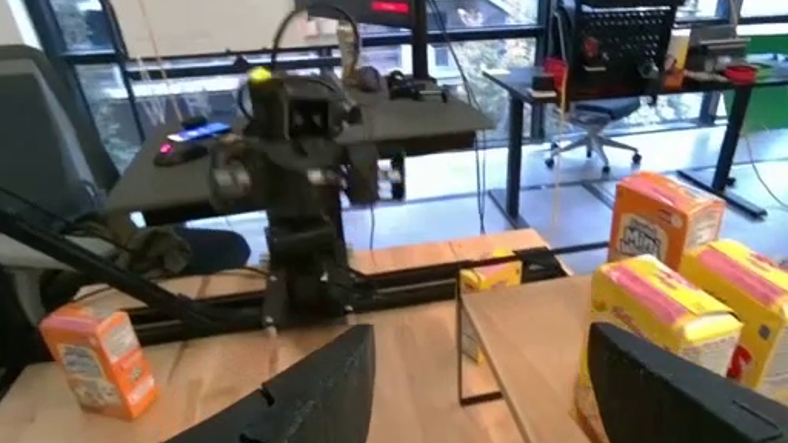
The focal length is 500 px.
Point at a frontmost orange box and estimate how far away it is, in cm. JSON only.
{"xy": [90, 339], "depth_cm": 49.5}
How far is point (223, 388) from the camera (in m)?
0.591
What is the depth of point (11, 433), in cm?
53.8
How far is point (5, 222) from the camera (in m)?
0.549
